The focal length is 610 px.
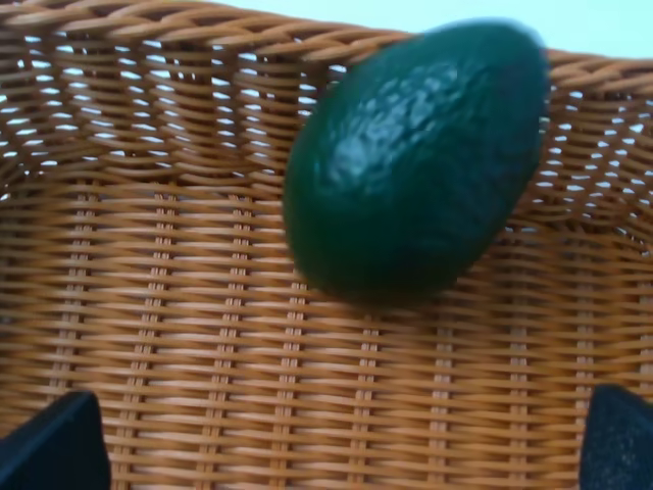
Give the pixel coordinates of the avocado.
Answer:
(412,163)

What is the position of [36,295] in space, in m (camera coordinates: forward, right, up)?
(0.215, -0.100, -0.016)

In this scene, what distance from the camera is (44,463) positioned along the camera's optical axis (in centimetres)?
9.4

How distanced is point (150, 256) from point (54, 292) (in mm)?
34

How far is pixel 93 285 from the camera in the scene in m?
0.217

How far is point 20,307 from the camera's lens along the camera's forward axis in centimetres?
21.4

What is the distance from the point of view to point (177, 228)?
0.224m

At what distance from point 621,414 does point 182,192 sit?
0.166 metres

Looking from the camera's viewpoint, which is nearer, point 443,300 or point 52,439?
point 52,439

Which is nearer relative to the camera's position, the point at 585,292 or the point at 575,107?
the point at 575,107

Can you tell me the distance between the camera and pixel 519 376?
21.9cm

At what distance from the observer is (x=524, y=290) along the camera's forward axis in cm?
22.5

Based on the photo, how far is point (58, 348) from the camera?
211mm

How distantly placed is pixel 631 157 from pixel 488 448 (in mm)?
108

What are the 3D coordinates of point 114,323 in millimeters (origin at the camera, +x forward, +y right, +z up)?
(214, -72, -25)

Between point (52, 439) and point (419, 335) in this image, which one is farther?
point (419, 335)

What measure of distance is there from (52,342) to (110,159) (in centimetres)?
6.6

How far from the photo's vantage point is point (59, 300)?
0.705 feet
